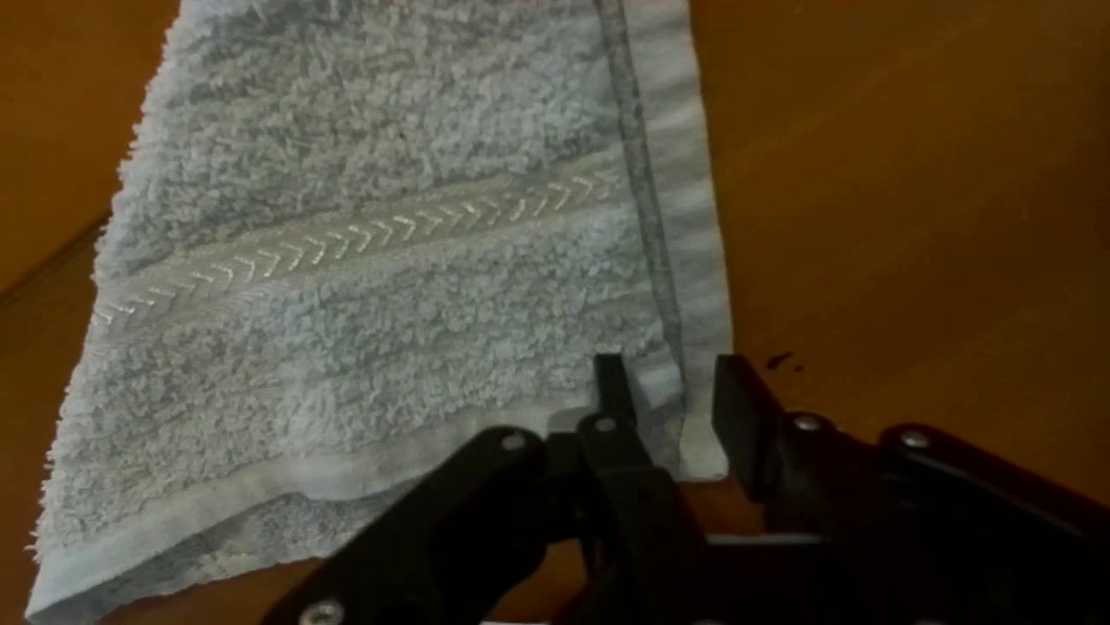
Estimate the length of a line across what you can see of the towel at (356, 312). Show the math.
Actual size ≈ 16.6 cm
Opposite edges: (93, 312), (728, 312)
Size in the image = 728 − 93 = 635 px
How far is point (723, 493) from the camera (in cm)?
20.1
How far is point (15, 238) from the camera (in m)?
0.165
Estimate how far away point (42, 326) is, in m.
0.175
